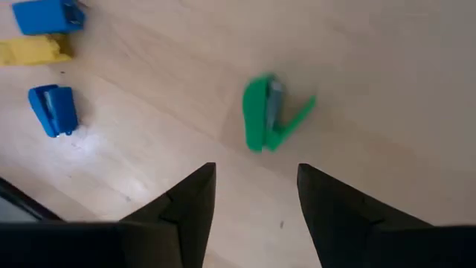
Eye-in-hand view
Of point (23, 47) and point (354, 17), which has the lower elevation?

Point (354, 17)

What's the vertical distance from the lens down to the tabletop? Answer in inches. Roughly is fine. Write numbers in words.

Five inches

